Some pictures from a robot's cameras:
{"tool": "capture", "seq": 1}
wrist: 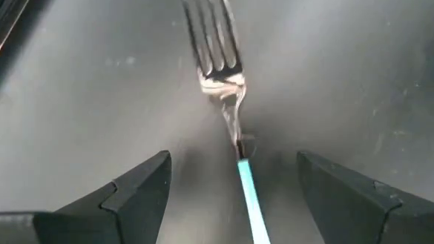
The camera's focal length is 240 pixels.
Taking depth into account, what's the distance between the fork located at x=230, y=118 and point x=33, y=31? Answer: About 0.111 m, straight-line.
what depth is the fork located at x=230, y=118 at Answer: It's about 0.113 m away.
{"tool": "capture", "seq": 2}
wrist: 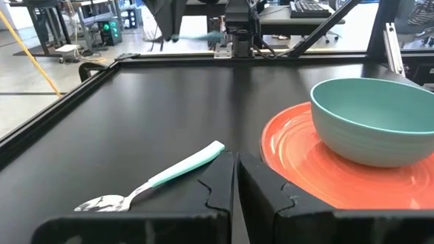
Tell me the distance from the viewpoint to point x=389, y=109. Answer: Its depth is about 0.322 m.
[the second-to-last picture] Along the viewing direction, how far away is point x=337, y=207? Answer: The depth is 0.078 m.
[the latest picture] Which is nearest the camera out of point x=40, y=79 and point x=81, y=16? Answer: It looks like point x=40, y=79 is nearer.
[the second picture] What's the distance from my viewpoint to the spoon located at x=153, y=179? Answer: Looks like 0.279 m.
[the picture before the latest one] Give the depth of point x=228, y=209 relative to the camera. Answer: 0.112 m.
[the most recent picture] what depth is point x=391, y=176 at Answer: Depth: 0.271 m.
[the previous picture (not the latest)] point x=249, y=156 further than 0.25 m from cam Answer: No.
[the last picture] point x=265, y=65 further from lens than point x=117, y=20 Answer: No.
